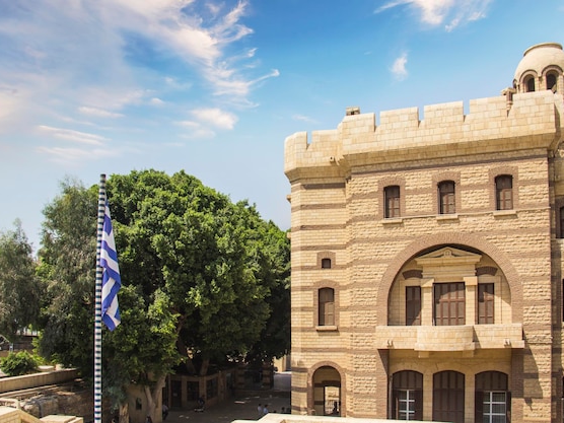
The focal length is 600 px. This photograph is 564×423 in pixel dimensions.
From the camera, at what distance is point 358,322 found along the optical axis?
27223 millimetres

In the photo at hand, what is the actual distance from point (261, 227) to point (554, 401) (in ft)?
90.1

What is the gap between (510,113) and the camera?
1008 inches

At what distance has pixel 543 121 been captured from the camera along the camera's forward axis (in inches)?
987

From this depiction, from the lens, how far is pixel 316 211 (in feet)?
98.5

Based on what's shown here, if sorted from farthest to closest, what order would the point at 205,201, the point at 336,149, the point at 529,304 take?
the point at 205,201 → the point at 336,149 → the point at 529,304

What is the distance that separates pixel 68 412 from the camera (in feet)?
106

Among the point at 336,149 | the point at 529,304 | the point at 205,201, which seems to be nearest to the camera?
the point at 529,304

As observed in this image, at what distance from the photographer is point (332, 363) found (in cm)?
2868

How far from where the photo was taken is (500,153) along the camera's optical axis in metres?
26.0

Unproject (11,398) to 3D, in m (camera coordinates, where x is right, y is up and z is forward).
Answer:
(-13.22, -9.13, 29.61)

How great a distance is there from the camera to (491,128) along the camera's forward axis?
2583cm

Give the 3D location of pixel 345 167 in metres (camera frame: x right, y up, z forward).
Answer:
(3.05, 2.10, 29.04)

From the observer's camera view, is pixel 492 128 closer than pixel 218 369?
Yes

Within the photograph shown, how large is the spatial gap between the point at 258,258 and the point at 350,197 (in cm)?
1348

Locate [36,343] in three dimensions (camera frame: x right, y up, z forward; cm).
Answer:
(-1318, -707, 3245)

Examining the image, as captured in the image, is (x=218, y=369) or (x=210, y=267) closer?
(x=210, y=267)

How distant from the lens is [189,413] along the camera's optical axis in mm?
40771

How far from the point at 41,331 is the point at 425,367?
20059 mm

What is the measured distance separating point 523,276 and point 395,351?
635cm

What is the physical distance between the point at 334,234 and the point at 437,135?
22.7 feet

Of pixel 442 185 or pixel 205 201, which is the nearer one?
pixel 442 185

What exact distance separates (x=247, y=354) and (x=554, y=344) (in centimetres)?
2801
